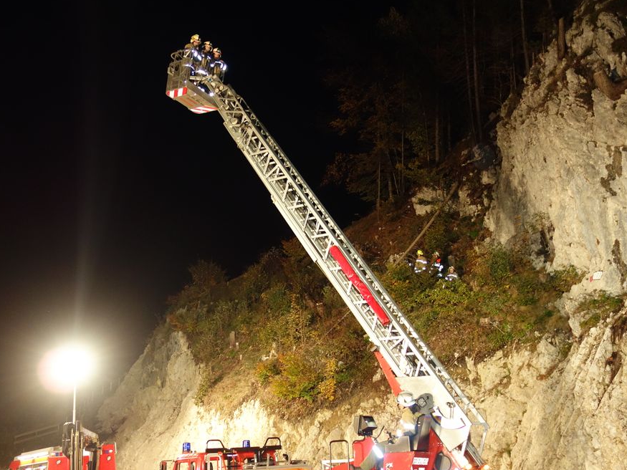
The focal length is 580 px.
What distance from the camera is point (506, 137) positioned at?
2024cm

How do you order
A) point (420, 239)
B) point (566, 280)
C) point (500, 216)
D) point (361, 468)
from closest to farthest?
point (361, 468) < point (566, 280) < point (500, 216) < point (420, 239)

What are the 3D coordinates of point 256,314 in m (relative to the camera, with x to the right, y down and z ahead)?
(-2.86, 3.95, 28.86)

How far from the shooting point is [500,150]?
21.3 metres

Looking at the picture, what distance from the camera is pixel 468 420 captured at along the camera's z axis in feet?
34.8

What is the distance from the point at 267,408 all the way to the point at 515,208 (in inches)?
449

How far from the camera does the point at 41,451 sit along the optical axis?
2101 cm

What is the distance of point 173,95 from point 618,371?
1224cm

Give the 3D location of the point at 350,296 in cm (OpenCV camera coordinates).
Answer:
(83, 140, 1324)

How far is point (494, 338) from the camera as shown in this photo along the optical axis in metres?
15.9

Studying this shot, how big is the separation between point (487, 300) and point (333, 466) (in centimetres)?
851

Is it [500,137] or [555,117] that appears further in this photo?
[500,137]

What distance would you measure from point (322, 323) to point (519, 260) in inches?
334

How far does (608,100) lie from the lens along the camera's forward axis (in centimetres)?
1607

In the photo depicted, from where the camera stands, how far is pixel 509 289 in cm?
1712

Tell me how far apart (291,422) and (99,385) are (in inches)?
906

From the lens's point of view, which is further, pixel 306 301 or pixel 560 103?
pixel 306 301

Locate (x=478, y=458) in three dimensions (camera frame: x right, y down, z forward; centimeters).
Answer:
(297, 403, 1042)

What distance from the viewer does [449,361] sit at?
16923 millimetres

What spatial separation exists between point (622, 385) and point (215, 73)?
1226 centimetres

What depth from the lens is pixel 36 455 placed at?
69.3 feet

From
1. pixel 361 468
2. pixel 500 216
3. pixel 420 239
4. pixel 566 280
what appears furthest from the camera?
pixel 420 239

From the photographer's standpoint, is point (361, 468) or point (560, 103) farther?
point (560, 103)
